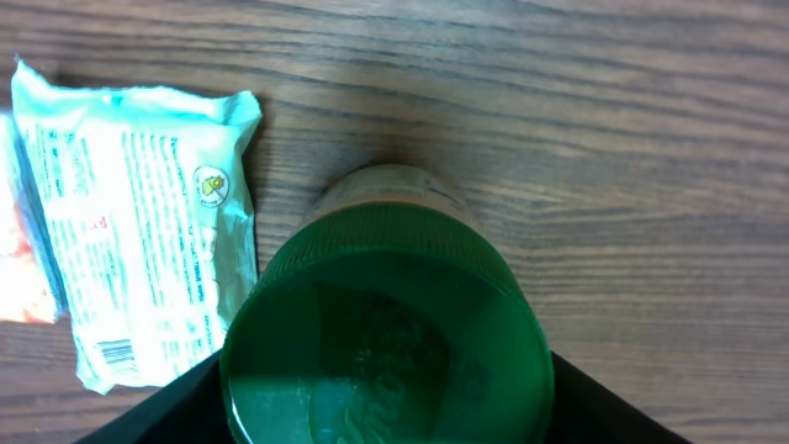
If the gripper moves 1.9 cm in the direction it points, is it still short of the barcode, or not?
A. Yes B. No
A

What's the lateral misalignment of the barcode relative to the jaws?
A. right by 10.3 cm B. left by 10.3 cm
B

According to the camera on the gripper, do we move up or down to point at the green-lidded jar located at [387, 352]?
A. up B. down
A

